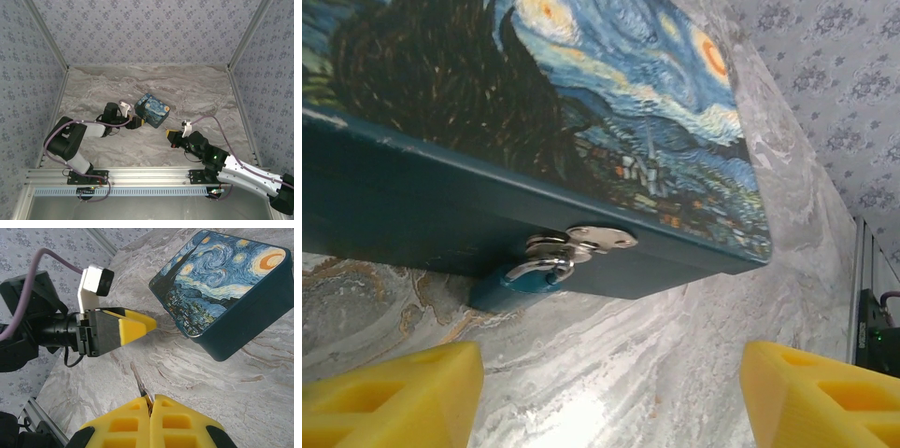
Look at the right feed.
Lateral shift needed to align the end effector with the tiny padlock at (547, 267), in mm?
20 mm to the left

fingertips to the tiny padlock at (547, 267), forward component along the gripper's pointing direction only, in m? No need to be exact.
0.03 m

